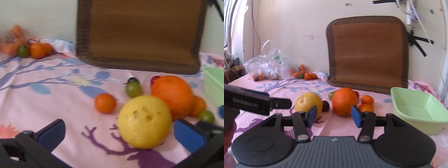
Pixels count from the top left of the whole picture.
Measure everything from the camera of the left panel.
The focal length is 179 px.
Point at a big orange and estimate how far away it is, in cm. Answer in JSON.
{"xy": [172, 96], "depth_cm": 24.7}
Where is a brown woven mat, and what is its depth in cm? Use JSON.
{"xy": [142, 10], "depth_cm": 44.7}
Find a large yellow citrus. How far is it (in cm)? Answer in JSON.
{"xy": [145, 122], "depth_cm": 18.4}
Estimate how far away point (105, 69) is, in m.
0.398
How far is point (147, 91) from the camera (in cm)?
33.1
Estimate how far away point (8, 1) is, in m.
0.358
